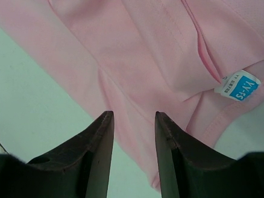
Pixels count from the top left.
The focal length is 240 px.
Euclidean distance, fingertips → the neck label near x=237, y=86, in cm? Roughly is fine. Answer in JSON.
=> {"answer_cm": 9}
